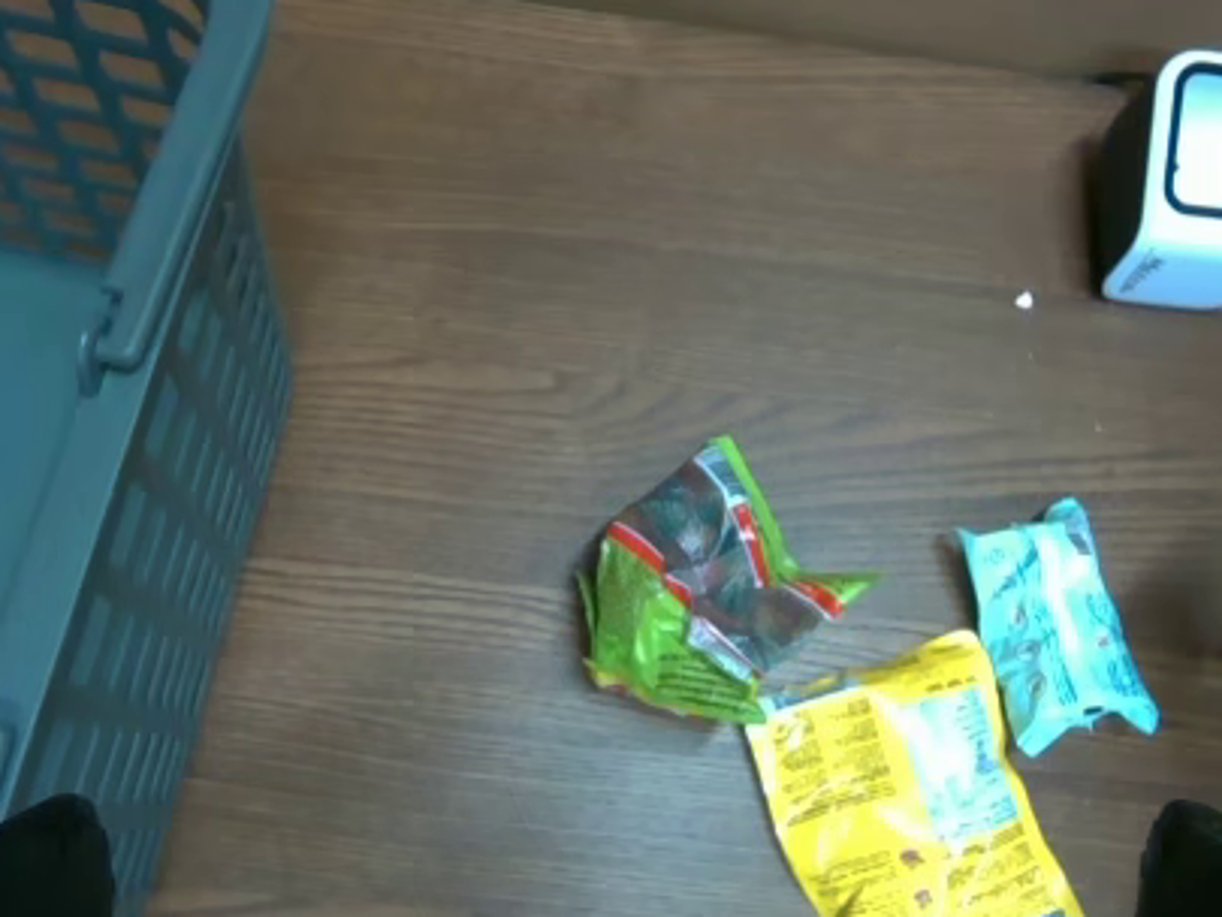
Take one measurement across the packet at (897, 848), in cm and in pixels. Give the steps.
Real size ≈ 12.5 cm
Endpoints: (800, 883), (1028, 803)
Size in the image = √((1028 - 800)² + (883 - 803)²) = 242 px
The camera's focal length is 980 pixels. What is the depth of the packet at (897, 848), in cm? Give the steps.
Depth = focal length · real size / size in the image = 980 · 12.5 / 242 = 50.6 cm
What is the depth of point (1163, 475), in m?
0.570
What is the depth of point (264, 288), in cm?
39.7
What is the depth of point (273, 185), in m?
0.572
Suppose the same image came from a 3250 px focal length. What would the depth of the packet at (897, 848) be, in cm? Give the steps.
Depth = focal length · real size / size in the image = 3250 · 12.5 / 242 = 167.9 cm
